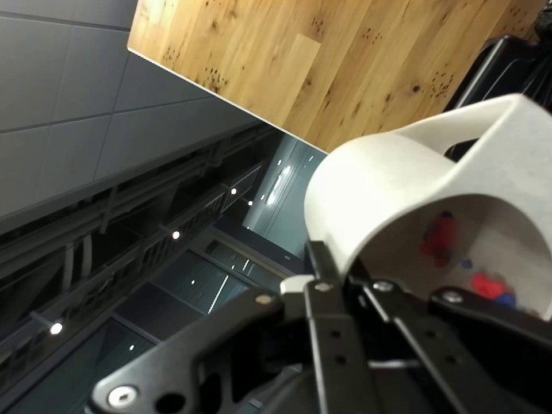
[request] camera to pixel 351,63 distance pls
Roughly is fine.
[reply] 69 in
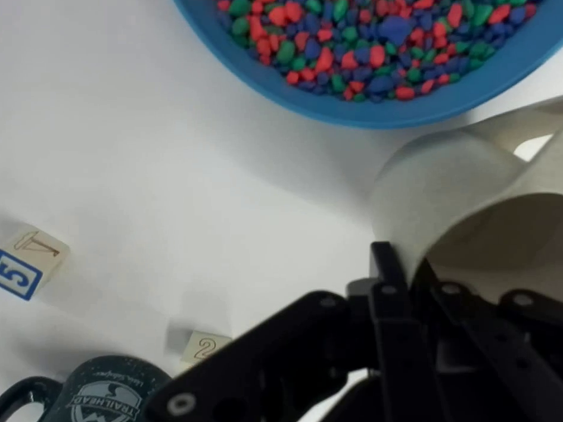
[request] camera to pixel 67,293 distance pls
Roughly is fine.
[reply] 13 in
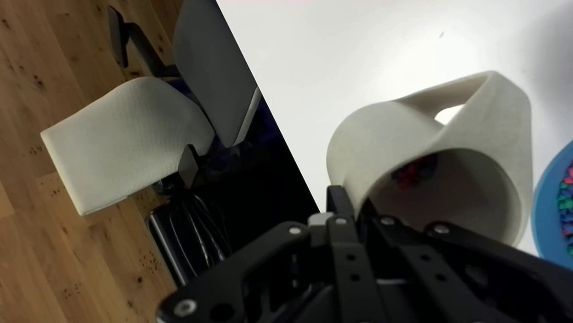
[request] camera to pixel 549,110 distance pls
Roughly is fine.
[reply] 10 in
